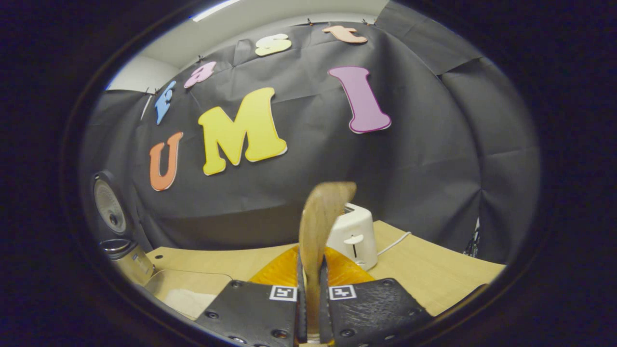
point x=245, y=226 camera range	51.8 cm.
point x=374, y=139 camera range	45.7 cm.
point x=267, y=71 camera range	49.5 cm.
point x=384, y=183 camera range	48.6 cm.
